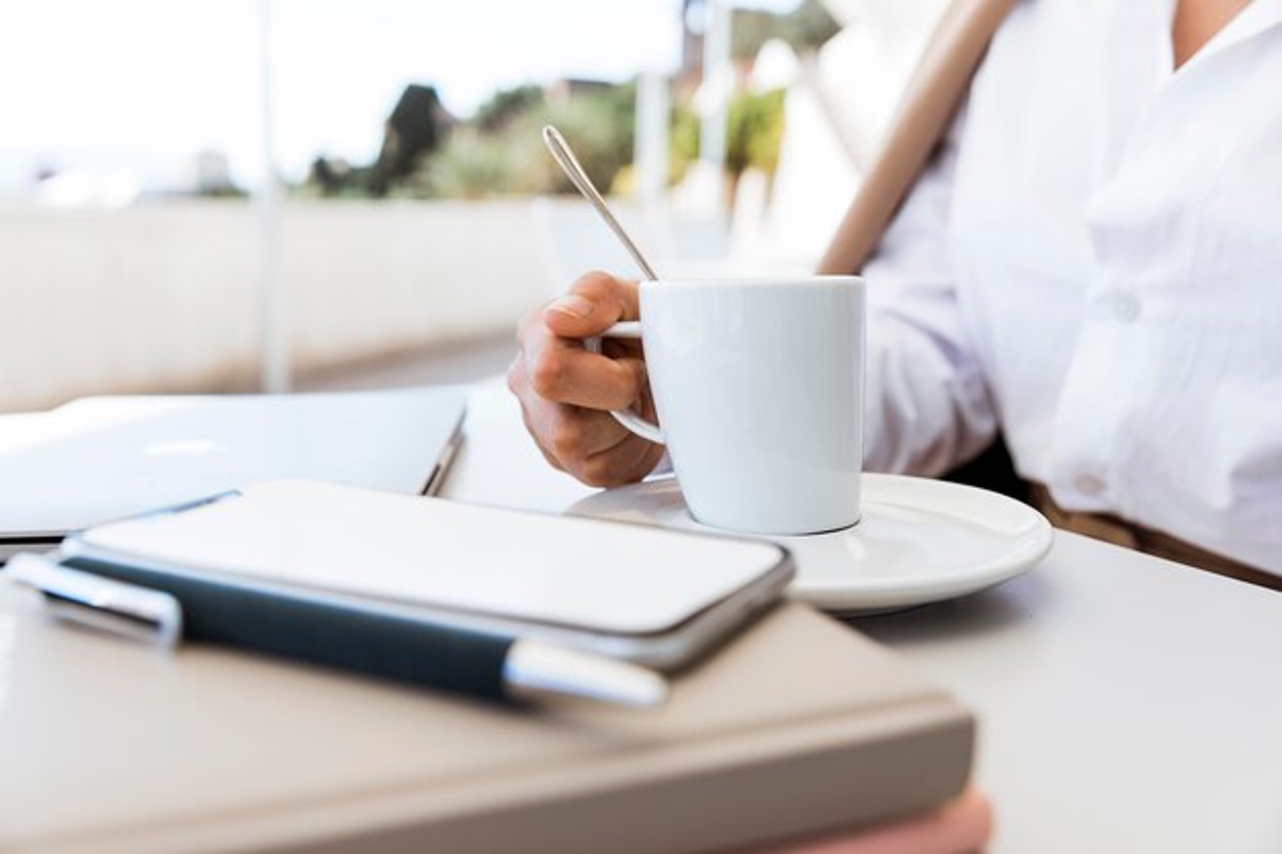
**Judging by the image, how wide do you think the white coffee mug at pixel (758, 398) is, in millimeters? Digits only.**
84

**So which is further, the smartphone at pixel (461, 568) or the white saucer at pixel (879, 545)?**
white saucer

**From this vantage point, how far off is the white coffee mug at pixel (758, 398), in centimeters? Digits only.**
51.9

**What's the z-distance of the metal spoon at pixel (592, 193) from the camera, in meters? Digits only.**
0.585

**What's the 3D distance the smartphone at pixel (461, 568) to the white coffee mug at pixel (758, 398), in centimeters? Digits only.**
15.6

